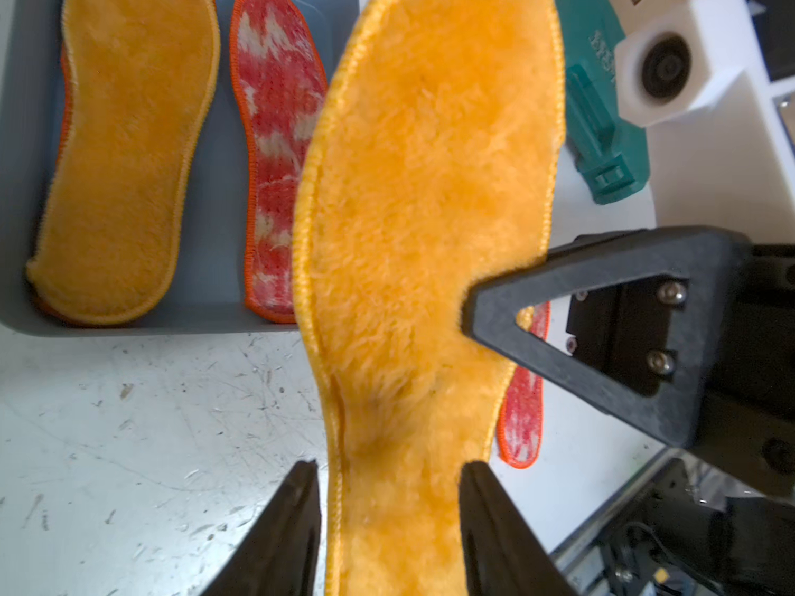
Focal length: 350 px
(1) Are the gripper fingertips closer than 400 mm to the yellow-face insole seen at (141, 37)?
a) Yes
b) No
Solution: a
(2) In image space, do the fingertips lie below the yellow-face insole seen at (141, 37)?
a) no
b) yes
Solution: b
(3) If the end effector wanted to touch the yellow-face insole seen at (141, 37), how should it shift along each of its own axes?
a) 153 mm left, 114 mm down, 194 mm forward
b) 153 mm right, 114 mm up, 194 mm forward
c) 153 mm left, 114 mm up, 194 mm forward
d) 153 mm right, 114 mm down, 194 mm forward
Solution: c
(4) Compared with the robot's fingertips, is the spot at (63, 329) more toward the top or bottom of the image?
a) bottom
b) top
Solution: b
